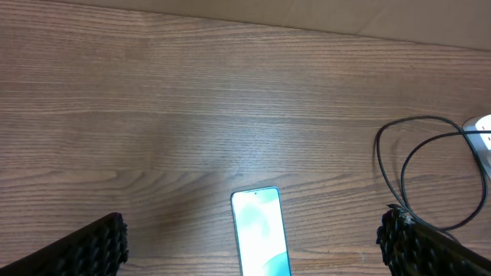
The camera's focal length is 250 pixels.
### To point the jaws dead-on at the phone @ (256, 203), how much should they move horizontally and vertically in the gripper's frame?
It's 16 mm right and 188 mm down.

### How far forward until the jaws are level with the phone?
Close to 232 mm.

